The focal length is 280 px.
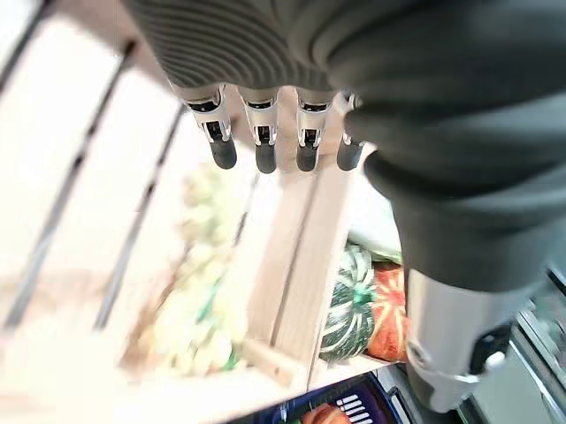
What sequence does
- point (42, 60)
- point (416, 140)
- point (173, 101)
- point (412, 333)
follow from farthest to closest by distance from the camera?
1. point (173, 101)
2. point (42, 60)
3. point (412, 333)
4. point (416, 140)

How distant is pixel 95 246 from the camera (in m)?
0.299

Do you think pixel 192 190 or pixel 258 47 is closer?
pixel 258 47

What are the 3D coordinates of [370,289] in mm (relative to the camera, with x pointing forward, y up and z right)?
(518, -112, 154)

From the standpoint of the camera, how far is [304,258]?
43.7 centimetres

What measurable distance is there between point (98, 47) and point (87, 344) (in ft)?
0.949

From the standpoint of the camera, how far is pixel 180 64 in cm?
7.9

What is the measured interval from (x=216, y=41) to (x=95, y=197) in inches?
11.45

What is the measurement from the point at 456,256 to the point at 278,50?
0.065 meters

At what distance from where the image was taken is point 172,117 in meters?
0.337

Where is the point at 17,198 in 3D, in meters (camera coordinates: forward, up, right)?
(0.250, 0.028, -0.244)

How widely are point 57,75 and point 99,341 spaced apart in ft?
0.831

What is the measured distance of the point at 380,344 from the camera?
0.599m

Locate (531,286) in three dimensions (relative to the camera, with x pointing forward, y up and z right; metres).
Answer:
(0.066, -0.014, 0.058)

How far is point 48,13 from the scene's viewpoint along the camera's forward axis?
245 millimetres

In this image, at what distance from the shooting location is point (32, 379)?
0.669 feet

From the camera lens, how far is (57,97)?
260mm

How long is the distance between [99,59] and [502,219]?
1.193 ft

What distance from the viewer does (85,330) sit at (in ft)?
0.882

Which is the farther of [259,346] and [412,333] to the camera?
[259,346]

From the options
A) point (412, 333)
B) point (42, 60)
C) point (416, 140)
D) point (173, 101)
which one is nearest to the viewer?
point (416, 140)

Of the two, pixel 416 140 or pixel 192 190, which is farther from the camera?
pixel 192 190

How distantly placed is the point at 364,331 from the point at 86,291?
0.426 meters
